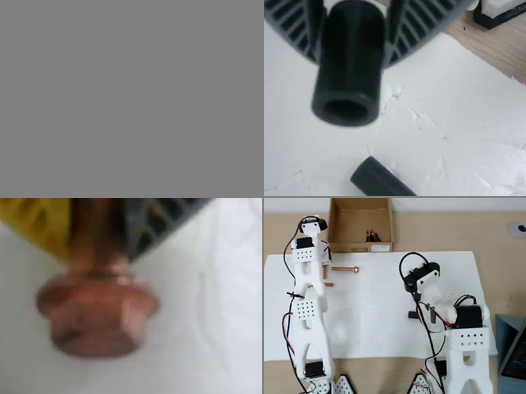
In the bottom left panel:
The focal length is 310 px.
How far away does point <192, 240> sit from the point where this was shot in millimetres? Tell me briefly.
I'd say 120 mm.
From where this photo was taken, how far away is point <240, 227> in millimetres? Tell me briefly.
Around 123 mm.
What's the camera's distance to point <199, 285> in millimetres? Tell me briefly.
That's 119 mm.
How far off is point <191, 391> from whoever took this picture in millimetres? Tell me briefly.
The depth is 120 mm.
I'd like the distance from the camera to point <183, 381>. Give it in millimetres. Tell me briefly.
Roughly 119 mm from the viewpoint.
Estimate the distance between the camera and point <1, 347>. Give it in millimetres. Tell me briefly.
114 mm.
